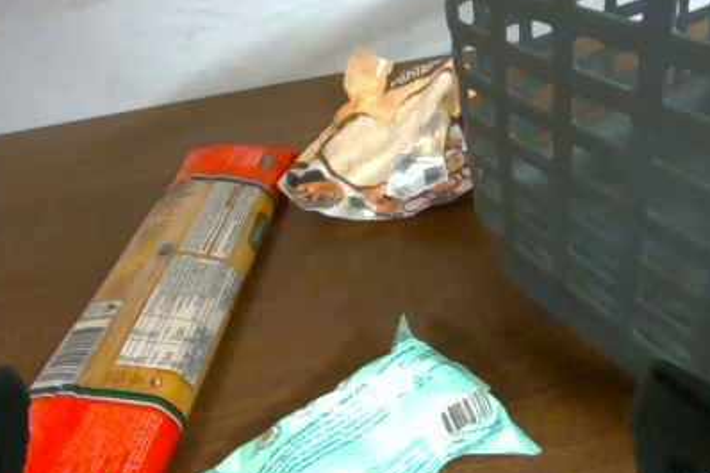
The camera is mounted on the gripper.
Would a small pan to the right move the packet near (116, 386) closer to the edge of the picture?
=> yes
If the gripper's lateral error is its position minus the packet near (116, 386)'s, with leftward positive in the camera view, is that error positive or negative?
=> negative
